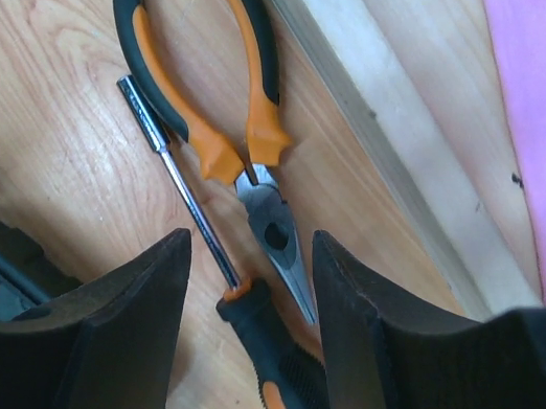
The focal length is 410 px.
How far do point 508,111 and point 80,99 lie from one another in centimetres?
18.2

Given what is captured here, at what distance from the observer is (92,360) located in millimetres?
67

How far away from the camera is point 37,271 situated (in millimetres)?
163

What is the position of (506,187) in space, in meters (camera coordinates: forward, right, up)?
(0.176, 0.101, 0.007)

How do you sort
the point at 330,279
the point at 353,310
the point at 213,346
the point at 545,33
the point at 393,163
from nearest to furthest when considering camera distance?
the point at 353,310, the point at 330,279, the point at 393,163, the point at 545,33, the point at 213,346

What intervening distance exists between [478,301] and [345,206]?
2.53 inches

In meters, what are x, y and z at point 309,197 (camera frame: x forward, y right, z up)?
(0.182, 0.016, 0.003)

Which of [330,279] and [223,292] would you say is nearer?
[330,279]

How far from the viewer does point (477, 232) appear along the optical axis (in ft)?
0.432

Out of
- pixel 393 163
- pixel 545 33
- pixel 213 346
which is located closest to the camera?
pixel 393 163

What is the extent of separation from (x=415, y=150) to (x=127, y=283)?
0.300 ft

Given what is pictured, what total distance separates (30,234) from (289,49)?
144 mm

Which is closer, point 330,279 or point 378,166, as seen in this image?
point 330,279

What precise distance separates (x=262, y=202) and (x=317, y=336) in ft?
0.244

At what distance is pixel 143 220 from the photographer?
185mm

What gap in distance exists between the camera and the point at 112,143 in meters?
0.178

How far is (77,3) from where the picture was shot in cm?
16.5

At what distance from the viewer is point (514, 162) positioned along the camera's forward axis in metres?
0.174

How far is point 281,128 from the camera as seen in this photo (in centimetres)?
16.1

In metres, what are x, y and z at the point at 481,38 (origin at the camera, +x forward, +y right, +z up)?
(0.163, 0.085, 0.068)

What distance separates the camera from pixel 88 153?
0.179m

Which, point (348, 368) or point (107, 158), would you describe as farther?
point (107, 158)

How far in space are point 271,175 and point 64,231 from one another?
0.101 metres
